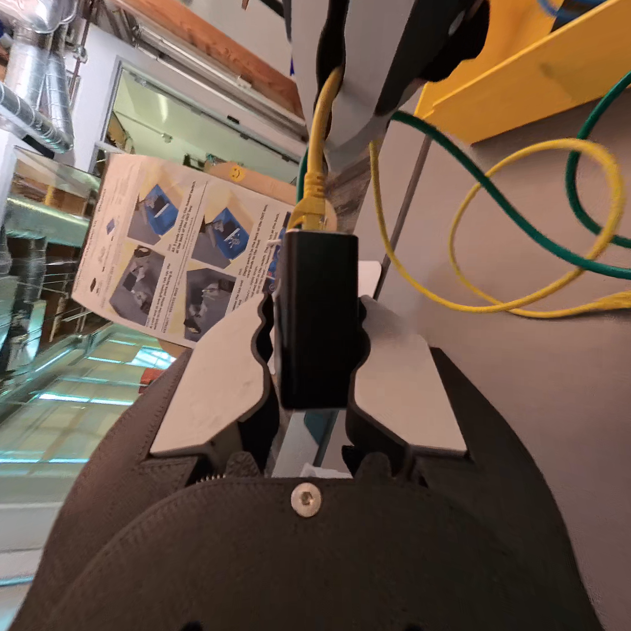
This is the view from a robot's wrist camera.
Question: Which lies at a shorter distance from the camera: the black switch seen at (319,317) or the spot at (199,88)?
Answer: The black switch seen at (319,317), by the look of it.

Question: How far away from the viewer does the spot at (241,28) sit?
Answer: Approximately 382 cm.

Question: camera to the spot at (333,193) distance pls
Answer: It's roughly 277 cm from the lens.

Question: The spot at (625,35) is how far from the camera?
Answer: I'd say 21 cm.

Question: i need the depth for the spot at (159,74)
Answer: About 314 cm.

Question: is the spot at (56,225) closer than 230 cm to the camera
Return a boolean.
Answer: False

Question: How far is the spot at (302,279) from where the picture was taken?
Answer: I'd say 9 cm.

